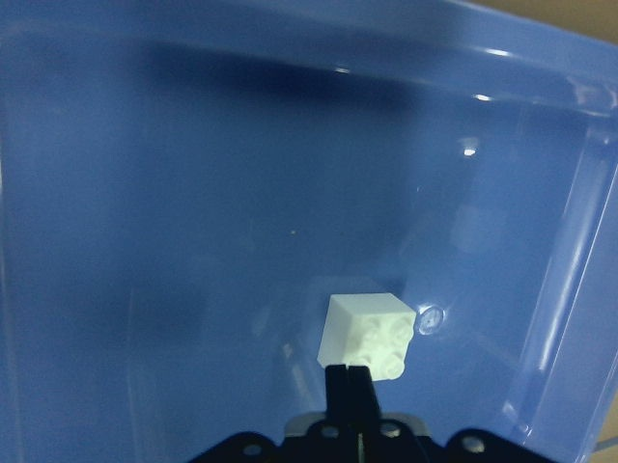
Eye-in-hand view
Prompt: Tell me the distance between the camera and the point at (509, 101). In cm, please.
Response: about 19.5 cm

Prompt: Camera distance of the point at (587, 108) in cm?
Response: about 21.7 cm

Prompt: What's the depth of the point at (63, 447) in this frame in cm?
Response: about 15.5 cm

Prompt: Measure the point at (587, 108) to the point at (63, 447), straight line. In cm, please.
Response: about 26.6 cm

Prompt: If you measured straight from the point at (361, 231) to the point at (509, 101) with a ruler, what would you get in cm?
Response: about 8.8 cm

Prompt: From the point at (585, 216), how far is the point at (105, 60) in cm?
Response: about 24.5 cm

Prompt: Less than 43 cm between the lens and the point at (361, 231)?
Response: yes

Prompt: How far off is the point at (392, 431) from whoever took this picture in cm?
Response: about 11.2 cm

